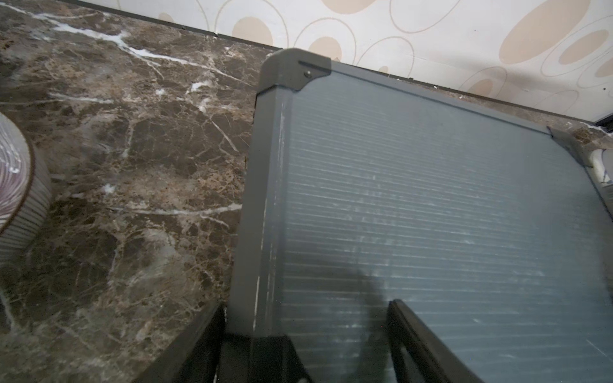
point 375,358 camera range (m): 0.09
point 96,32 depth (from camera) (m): 0.23
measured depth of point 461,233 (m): 0.13
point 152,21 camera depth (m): 0.26
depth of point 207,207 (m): 0.19
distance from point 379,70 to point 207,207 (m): 0.36
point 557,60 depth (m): 0.39
